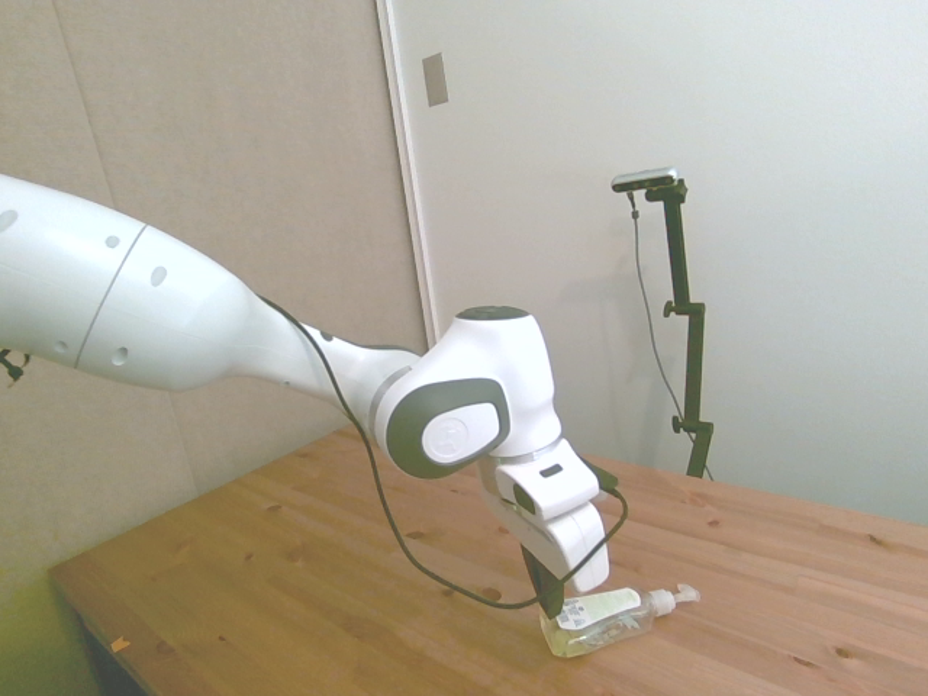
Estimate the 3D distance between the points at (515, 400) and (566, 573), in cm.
16.4
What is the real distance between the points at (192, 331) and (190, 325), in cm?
0.4
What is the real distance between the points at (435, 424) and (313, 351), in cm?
14.7
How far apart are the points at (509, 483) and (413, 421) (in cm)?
12.4
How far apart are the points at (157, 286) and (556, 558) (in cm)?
40.0
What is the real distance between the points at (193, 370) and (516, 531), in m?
0.364
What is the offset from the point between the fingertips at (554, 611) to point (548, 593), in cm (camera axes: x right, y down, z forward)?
-1.0, -3.0, -2.6
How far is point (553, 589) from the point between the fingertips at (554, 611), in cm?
4.3
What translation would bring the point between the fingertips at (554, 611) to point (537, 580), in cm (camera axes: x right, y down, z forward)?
-2.1, -3.9, -1.3
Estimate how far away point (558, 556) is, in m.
0.518
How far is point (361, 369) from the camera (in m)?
0.558
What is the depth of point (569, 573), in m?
0.508
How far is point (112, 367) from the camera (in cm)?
36.8
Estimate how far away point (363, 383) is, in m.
0.547
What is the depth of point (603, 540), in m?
0.503
